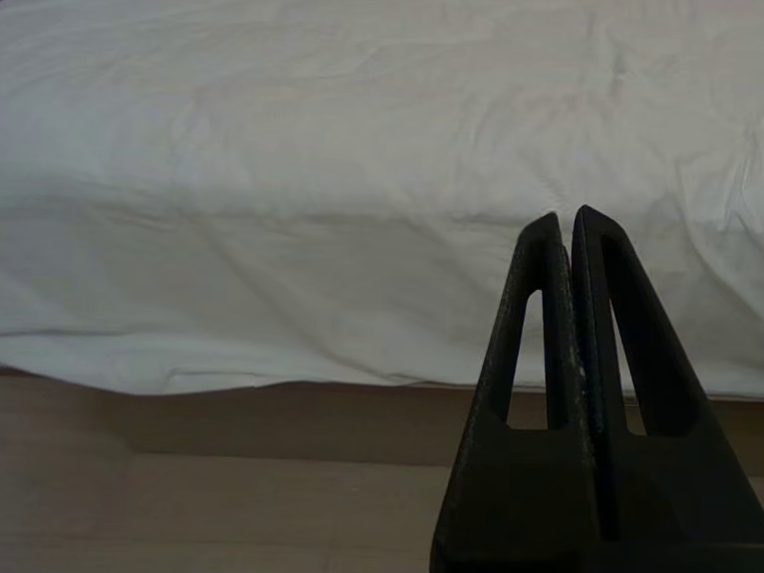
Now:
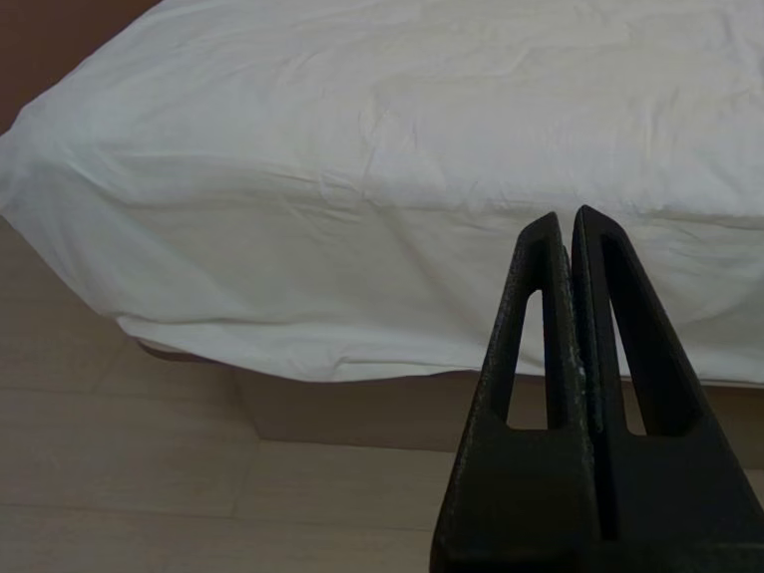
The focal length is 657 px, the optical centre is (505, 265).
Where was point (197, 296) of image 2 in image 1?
[18, 308]
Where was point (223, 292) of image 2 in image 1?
[45, 304]
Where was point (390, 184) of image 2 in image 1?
[196, 191]
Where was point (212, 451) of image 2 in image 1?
[81, 465]
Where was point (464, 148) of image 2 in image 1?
[276, 153]
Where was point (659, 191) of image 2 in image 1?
[476, 195]
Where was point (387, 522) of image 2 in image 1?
[254, 535]
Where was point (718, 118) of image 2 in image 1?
[552, 118]
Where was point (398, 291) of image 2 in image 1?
[223, 301]
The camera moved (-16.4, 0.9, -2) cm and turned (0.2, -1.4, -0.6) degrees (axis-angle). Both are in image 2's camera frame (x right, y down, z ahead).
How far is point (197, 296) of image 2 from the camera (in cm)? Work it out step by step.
Match in image 1: (18, 308)
Lens distortion: small
Corrected for the turn = (18, 308) rotated by (-0.2, 1.4, 0.6) degrees = (42, 305)
Parallax in x = 42 - 197 = -155 px
Pixels from centre = 42 - 505 = -463 px
Depth = (focal length · move right - pixels from centre · move ahead) / parallax = (657 · (-16.4) - (-463) · (-2)) / (-155) = (-10774.8 - 926) / (-155) = -11700.8 / (-155) = 75.5 cm
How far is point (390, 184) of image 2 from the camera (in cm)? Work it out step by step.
Match in image 1: (196, 191)
Lens distortion: small
Corrected for the turn = (196, 191) rotated by (-0.2, 1.4, 0.6) degrees = (216, 191)
Parallax in x = 216 - 390 = -174 px
Pixels from centre = 216 - 505 = -289 px
Depth = (focal length · move right - pixels from centre · move ahead) / parallax = (657 · (-16.4) - (-289) · (-2)) / (-174) = (-10774.8 - 578) / (-174) = -11352.8 / (-174) = 65.2 cm
